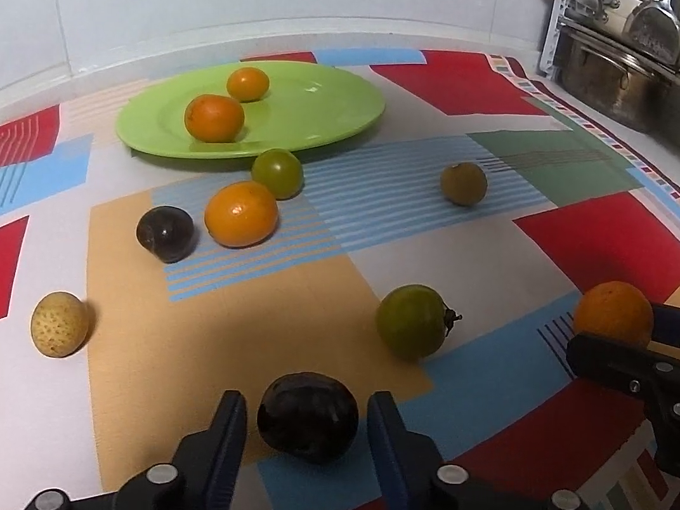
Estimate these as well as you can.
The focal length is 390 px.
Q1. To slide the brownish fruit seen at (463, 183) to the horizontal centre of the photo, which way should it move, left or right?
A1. left

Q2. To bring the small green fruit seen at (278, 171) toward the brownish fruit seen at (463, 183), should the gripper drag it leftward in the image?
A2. no

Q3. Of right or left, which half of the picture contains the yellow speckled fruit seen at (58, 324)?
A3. left

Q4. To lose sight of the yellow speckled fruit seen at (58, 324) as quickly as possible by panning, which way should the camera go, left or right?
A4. right

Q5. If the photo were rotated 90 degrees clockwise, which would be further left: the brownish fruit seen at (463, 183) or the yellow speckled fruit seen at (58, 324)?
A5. the yellow speckled fruit

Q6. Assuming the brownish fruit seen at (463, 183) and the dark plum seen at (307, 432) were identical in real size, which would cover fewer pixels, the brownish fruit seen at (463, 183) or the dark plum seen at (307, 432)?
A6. the brownish fruit

